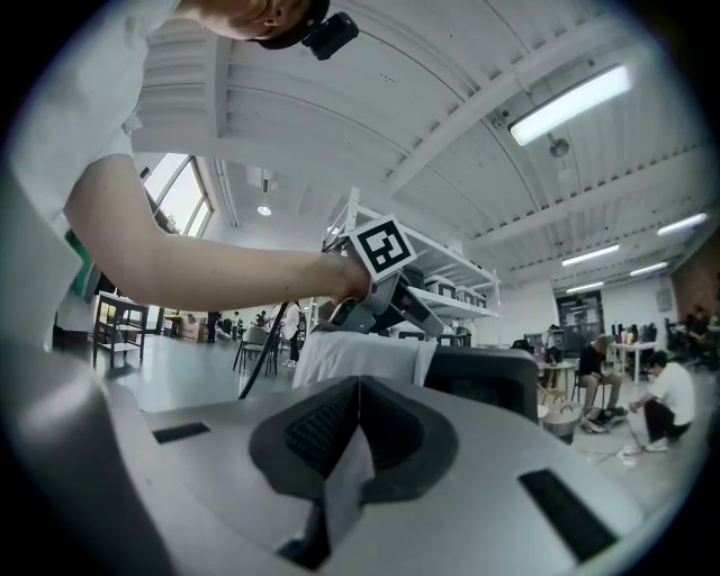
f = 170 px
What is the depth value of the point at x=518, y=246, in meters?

2.612 m.

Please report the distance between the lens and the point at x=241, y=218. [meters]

6.046 m.

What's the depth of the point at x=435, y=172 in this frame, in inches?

64.7 in.

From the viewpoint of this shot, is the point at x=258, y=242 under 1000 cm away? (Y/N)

Y.

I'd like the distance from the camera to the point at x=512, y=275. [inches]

140.1 in.

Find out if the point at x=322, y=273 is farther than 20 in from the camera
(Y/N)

N.

